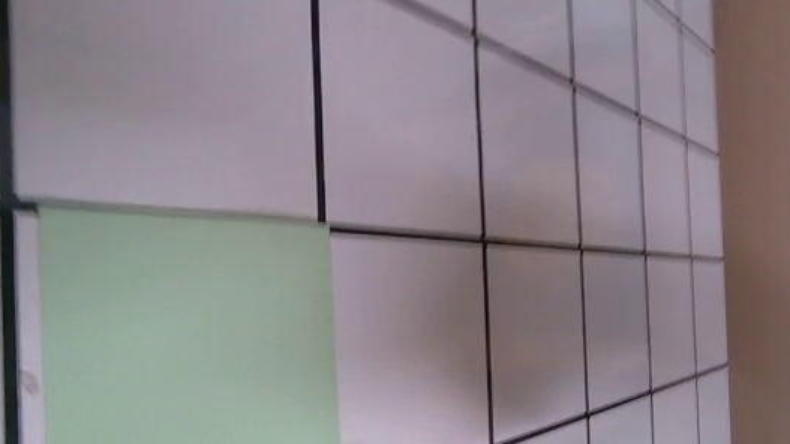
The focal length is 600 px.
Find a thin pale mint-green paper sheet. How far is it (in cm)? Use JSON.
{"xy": [189, 324], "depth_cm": 17.7}
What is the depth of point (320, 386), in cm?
21.1
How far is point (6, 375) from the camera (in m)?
0.143
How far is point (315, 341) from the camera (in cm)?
21.1
